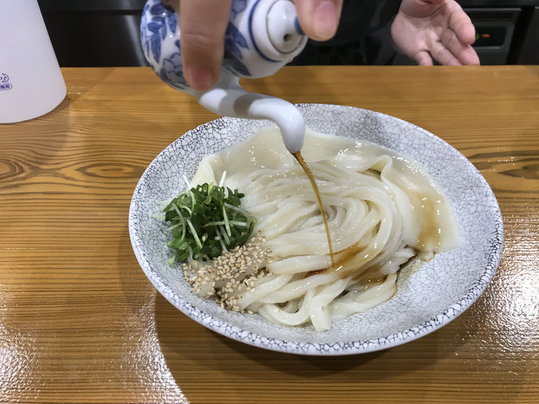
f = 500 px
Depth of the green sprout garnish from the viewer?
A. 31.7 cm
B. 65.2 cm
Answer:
A
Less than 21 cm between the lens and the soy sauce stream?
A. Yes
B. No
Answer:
B
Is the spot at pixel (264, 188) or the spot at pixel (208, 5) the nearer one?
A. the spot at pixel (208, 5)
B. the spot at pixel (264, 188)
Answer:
A
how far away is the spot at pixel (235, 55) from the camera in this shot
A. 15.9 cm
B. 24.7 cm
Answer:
B
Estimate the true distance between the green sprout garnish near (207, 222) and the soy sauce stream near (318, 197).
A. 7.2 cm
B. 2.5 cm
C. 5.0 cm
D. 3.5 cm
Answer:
A
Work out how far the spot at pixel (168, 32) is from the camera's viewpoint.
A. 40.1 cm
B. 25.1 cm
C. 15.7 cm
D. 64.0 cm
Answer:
B
